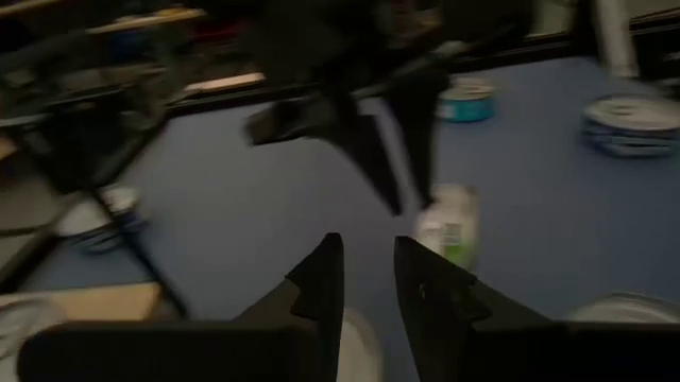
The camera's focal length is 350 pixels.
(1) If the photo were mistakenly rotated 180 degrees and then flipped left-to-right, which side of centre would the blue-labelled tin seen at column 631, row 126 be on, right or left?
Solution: Right
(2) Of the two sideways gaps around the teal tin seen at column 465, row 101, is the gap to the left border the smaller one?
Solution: No
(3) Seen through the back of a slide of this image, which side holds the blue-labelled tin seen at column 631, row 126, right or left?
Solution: Left
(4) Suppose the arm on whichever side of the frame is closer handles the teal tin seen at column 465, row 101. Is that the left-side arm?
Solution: No
